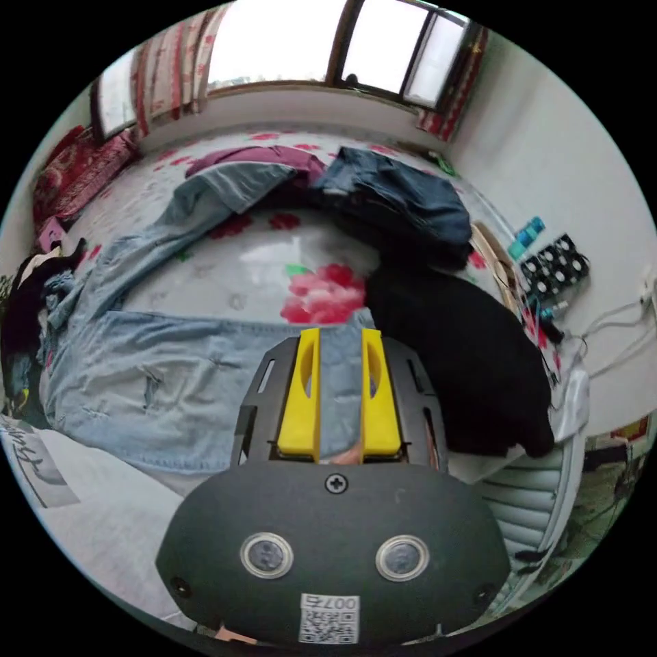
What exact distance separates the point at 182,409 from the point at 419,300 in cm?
41.2

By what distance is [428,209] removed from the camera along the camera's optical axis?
1.007 feet

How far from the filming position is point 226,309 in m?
0.30

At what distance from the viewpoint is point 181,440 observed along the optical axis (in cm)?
21.2

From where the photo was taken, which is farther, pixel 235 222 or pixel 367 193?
pixel 235 222

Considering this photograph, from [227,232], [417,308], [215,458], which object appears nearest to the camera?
[215,458]

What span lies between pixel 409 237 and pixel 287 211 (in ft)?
0.99

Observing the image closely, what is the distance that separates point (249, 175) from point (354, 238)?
27.9 cm

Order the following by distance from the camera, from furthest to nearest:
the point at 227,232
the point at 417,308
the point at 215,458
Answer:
the point at 227,232, the point at 417,308, the point at 215,458

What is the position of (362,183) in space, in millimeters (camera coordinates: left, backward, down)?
(-65, -280, -272)

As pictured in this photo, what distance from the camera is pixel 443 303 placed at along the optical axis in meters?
0.28

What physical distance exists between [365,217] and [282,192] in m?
0.20

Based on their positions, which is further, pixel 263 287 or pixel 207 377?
pixel 263 287

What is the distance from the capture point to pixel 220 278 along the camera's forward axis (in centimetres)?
32.2

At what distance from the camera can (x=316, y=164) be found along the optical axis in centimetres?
40.4

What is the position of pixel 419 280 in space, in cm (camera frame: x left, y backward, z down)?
(-17.5, -32.8, -10.1)

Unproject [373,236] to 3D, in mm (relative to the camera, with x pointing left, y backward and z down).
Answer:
(-98, -366, -205)

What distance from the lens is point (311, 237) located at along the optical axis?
1.290ft

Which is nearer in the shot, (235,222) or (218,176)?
(218,176)

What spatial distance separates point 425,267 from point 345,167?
0.29 metres

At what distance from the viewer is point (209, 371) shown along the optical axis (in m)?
0.26

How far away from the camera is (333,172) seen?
0.34 meters

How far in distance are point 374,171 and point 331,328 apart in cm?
34.0
